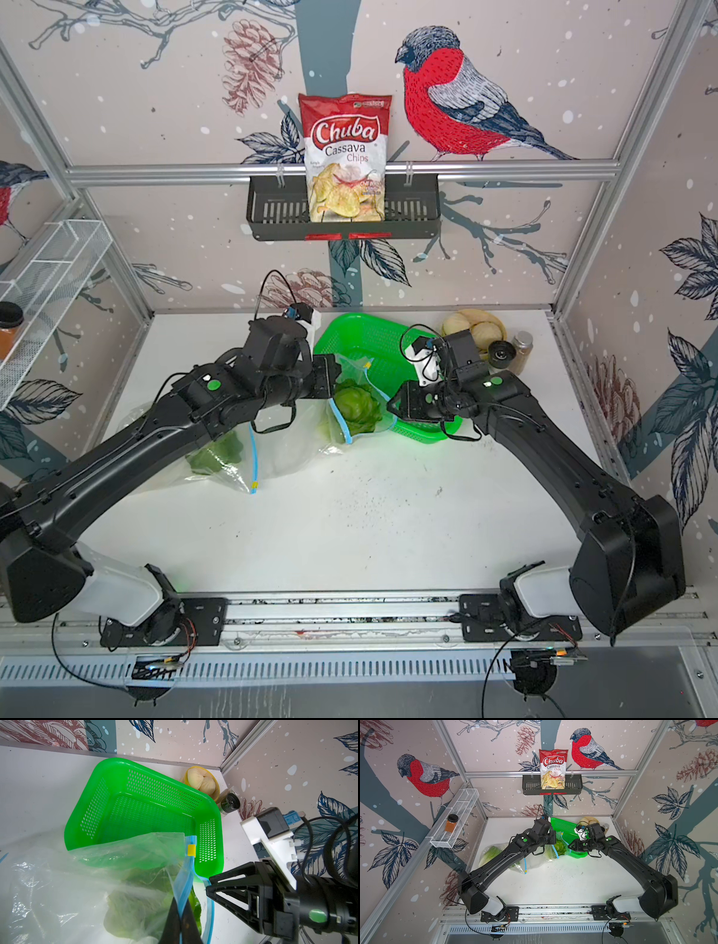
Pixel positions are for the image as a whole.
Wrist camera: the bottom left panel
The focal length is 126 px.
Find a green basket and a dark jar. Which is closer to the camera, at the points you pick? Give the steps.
Green basket: at (108, 764), depth ~ 31.3 cm
Dark jar: at (230, 803), depth ~ 43.8 cm
Compare the depths: 31.3 < 43.8
Answer: green basket
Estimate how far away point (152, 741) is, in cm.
49.3
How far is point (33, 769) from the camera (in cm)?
32.6
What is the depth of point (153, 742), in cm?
49.9
